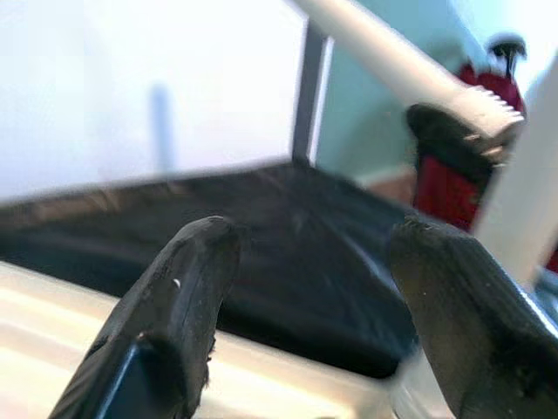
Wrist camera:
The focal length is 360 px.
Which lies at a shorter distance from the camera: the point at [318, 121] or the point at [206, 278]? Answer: point at [206, 278]
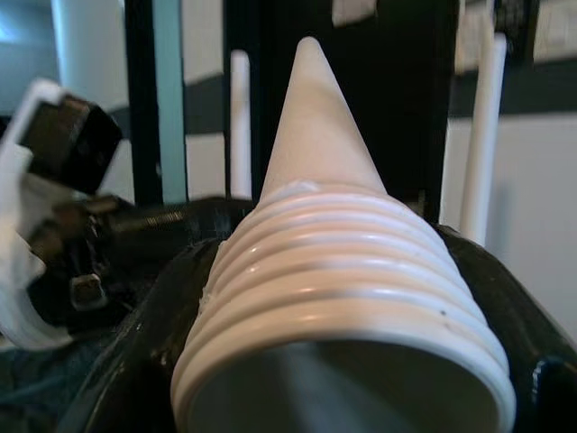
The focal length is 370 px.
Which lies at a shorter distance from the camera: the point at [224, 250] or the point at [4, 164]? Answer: point at [224, 250]
